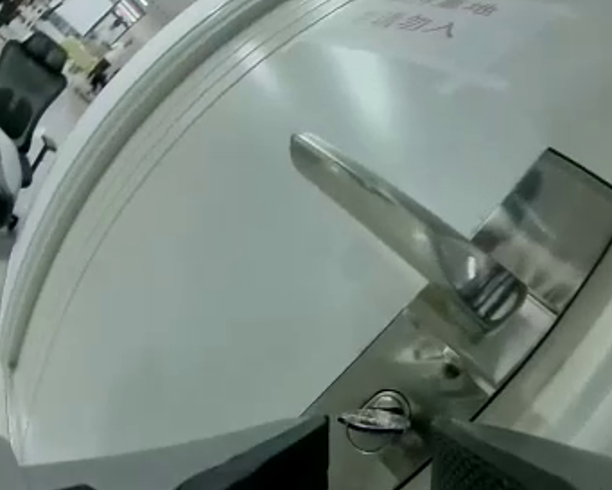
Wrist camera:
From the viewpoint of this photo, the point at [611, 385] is 55 millimetres away.
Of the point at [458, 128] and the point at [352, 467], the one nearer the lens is the point at [352, 467].
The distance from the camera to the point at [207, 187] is 307 millimetres.
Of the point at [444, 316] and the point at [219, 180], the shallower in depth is the point at [444, 316].
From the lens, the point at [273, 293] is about 198 millimetres away.
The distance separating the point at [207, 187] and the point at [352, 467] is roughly 295 millimetres.
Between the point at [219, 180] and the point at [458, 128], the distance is 238 millimetres.
